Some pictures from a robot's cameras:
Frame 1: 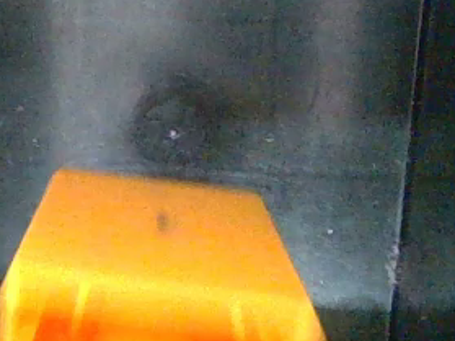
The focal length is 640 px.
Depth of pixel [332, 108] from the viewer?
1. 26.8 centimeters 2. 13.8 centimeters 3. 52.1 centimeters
2
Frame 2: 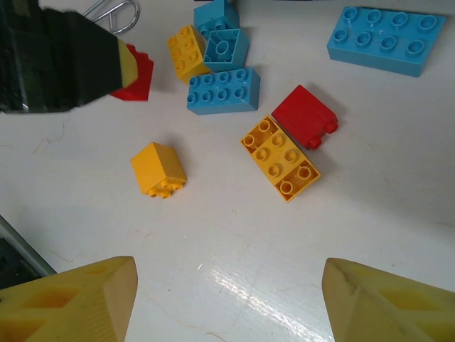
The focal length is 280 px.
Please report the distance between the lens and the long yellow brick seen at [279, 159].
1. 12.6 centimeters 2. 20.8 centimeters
2
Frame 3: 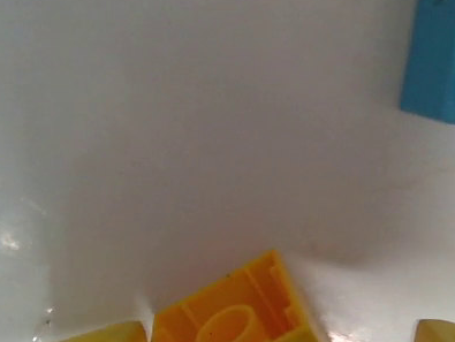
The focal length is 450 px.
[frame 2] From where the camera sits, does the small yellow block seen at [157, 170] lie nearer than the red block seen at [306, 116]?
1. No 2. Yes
1
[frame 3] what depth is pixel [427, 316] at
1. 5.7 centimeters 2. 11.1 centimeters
2
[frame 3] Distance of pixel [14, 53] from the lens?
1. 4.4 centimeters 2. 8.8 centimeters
2
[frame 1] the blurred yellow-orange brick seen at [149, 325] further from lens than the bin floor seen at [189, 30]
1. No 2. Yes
1
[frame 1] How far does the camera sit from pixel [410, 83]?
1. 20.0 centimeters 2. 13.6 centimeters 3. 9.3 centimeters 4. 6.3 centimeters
2
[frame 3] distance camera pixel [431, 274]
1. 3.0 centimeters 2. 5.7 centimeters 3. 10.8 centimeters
3
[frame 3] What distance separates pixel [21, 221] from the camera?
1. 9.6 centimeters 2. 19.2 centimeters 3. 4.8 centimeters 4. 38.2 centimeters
1
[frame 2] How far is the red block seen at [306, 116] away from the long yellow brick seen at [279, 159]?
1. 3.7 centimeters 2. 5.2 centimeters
1
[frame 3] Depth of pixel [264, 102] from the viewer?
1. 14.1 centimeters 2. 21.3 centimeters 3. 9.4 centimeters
3
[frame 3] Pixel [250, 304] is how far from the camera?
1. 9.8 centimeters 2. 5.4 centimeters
1
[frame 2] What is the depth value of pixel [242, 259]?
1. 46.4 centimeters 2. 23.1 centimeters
2
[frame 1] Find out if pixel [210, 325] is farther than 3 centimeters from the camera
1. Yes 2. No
1
